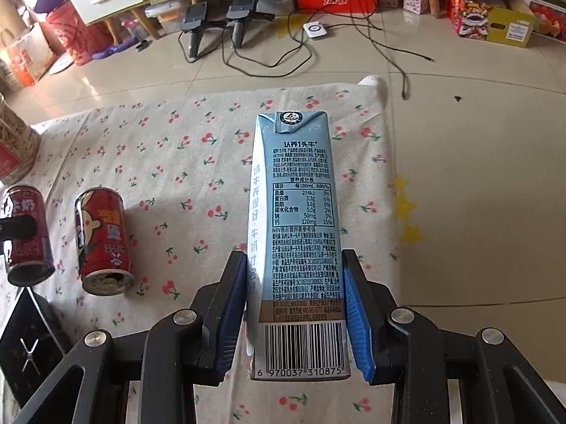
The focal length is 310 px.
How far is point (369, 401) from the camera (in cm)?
16.1
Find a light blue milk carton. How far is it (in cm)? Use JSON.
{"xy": [295, 286], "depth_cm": 9.9}
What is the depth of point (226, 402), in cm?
17.0
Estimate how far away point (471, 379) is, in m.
0.06
